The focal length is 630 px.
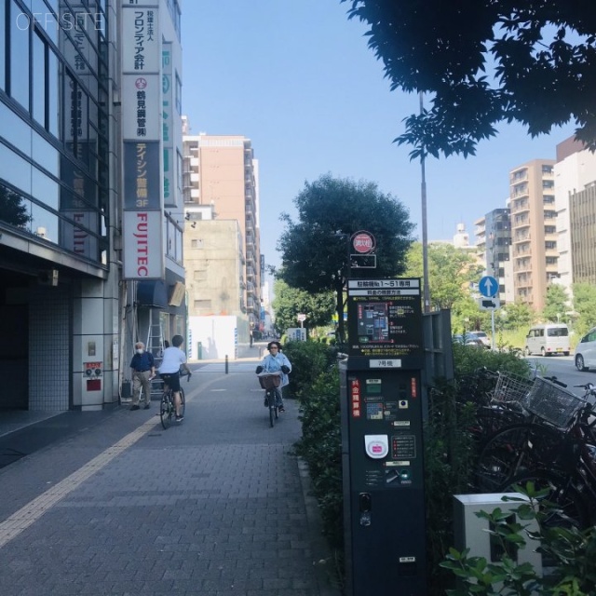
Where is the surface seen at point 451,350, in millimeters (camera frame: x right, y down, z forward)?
(1000, 344, 4141)

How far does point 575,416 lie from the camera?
476cm

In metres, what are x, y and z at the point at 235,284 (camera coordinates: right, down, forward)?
(-6.72, -1.44, 67.81)

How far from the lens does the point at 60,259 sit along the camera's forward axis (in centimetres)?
1156

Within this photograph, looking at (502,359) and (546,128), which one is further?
(502,359)

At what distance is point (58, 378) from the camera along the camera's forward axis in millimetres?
14492

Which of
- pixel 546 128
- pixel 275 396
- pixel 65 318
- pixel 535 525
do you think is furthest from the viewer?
pixel 65 318

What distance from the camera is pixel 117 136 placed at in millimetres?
15789

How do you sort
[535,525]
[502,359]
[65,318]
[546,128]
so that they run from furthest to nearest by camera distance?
[65,318]
[502,359]
[546,128]
[535,525]

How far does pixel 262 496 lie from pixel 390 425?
3.55 m

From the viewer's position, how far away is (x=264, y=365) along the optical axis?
1219cm

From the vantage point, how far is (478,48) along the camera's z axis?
462 cm

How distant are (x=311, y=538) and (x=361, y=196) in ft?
68.8

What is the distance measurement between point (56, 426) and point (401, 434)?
10.2m

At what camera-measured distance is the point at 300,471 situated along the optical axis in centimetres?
763

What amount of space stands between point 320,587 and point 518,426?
6.15 feet

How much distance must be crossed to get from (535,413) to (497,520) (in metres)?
2.74

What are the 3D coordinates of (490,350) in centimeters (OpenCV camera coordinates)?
(334, 91, 1100)

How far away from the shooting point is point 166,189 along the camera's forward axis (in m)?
20.0

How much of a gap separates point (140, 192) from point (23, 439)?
6.98 m

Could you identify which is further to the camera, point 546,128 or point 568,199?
point 568,199

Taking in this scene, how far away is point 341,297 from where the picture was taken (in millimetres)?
22844

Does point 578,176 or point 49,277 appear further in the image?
point 578,176
